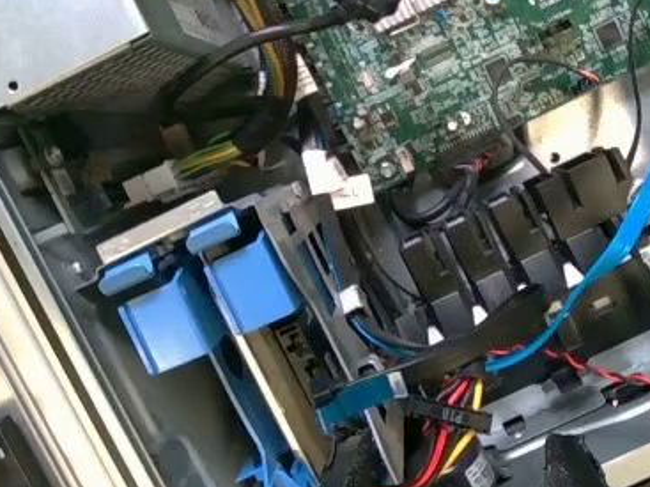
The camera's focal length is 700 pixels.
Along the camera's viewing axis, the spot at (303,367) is 24.2 centimeters out.
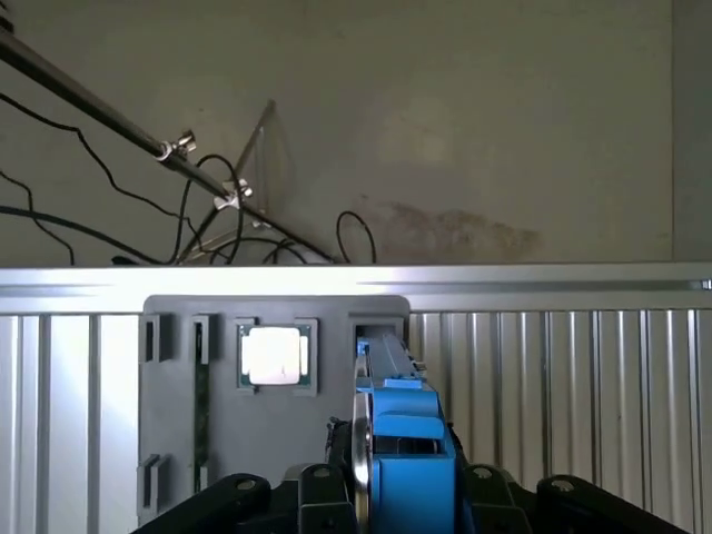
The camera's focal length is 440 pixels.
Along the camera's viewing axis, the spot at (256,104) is 118.4 centimeters out.
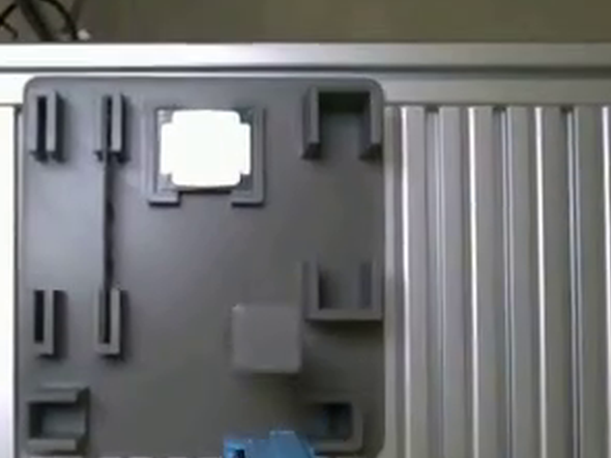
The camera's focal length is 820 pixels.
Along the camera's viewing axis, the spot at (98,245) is 45.3 centimeters out.
